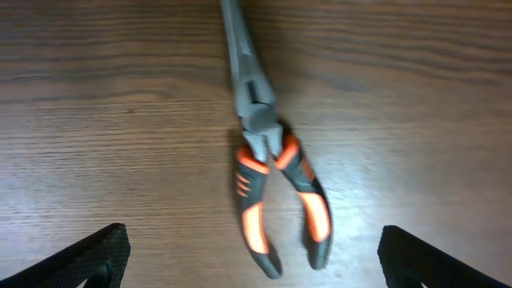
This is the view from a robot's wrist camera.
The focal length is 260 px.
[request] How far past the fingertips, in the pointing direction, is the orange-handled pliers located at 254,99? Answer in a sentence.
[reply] The remaining forward travel before the fingers are even with the orange-handled pliers located at 254,99 is 4.9 centimeters.
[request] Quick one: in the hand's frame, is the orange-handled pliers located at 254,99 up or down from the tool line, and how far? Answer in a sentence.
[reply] The TCP, moving up or down in the tool frame to center on the orange-handled pliers located at 254,99, needs to go 3.9 centimeters up.
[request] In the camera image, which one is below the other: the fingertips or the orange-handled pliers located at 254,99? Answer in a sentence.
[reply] In the camera image, the fingertips are below the orange-handled pliers located at 254,99.
